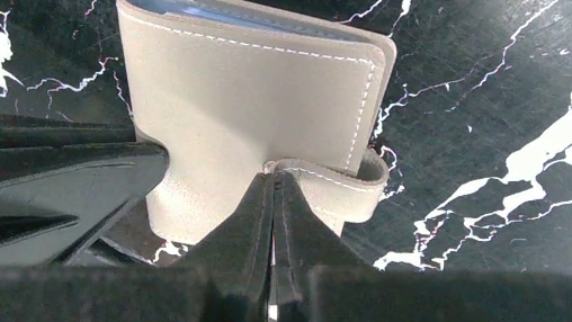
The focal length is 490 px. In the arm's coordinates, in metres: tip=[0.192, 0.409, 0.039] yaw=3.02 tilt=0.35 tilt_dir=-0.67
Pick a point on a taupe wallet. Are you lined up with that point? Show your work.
Taupe wallet: pixel (257, 79)
Going straight down, the gripper lands at: (281, 162)
Offset right in the image ≈ -0.007 m
Offset up in the image ≈ 0.031 m
Image right, in the arm's axes = (cos(yaw), sin(yaw)) = (cos(3.02), sin(3.02)) = (-0.993, 0.121)
Image up, in the arm's axes = (-sin(yaw), cos(yaw)) = (-0.121, -0.993)
Move = offset right × image right + offset up × image up = -0.007 × (-0.993, 0.121) + 0.031 × (-0.121, -0.993) = (0.003, -0.032) m
Target = tip + move = (0.192, 0.409) + (0.003, -0.032) = (0.195, 0.377) m
Distance to move = √(0.003² + (-0.032)²) = 0.032 m
Lined up (within 0.02 m)? 0.032 ≥ 0.02, so no
